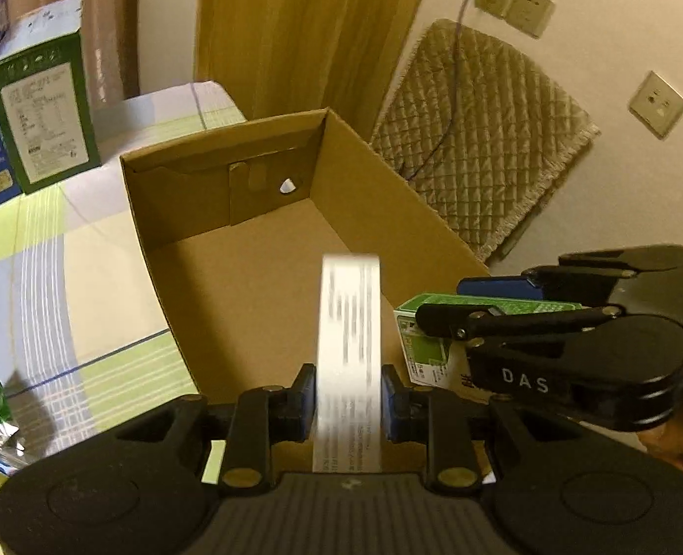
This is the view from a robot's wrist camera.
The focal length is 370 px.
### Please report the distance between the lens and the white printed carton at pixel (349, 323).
about 15.1 cm

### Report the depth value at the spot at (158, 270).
about 34.1 cm

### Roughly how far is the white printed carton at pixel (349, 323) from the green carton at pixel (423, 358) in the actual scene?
about 8.4 cm

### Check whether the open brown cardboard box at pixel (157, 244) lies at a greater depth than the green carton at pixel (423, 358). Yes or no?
yes

